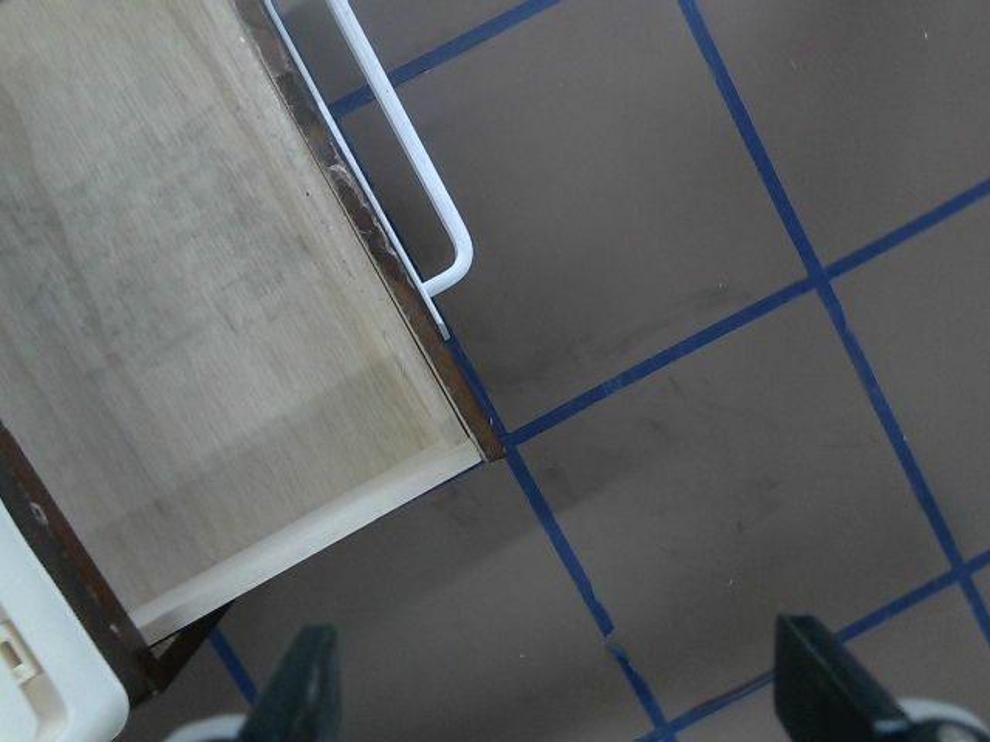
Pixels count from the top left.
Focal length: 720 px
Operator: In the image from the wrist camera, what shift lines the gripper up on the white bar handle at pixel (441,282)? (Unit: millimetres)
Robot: Left by 38 millimeters, then up by 83 millimeters.
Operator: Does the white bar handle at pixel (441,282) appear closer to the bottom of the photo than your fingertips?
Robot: No.
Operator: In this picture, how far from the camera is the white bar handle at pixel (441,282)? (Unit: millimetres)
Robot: 324 millimeters.
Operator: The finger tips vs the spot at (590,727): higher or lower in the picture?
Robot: Higher.
